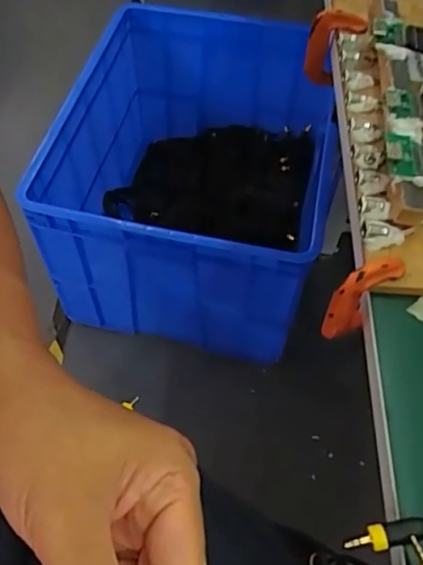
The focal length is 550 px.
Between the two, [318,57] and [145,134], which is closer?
[318,57]

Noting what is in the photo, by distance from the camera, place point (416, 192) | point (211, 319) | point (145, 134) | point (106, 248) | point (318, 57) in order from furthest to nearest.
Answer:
point (145, 134), point (211, 319), point (106, 248), point (318, 57), point (416, 192)

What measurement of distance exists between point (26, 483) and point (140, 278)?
0.771 m

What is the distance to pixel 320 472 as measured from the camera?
3.489 feet

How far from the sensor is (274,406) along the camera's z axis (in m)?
1.120

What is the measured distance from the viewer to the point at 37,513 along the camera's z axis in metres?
0.193

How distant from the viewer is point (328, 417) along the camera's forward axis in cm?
108.3

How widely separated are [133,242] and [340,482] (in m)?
0.579

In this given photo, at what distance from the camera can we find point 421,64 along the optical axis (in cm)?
50.7

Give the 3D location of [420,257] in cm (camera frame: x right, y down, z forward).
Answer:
(14.6, -1.9, 39.6)

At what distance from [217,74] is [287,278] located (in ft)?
2.027

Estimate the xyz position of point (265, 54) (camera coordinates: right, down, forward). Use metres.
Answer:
(0.115, -0.486, 1.152)

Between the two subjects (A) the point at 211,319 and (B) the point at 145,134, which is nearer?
(A) the point at 211,319

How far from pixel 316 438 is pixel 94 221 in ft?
1.934

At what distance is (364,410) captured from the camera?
105.8 cm

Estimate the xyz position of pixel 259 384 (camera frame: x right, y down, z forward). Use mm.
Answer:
(95, 204, 1141)

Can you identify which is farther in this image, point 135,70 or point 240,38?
point 135,70

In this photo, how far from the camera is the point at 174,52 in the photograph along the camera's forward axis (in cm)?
123.2

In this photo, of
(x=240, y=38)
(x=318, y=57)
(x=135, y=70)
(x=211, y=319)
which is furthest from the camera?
(x=135, y=70)

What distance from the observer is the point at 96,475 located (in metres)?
0.204

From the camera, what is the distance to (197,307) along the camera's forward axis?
39.24 inches

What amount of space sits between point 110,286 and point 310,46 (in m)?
0.578

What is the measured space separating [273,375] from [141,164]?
1.997 feet
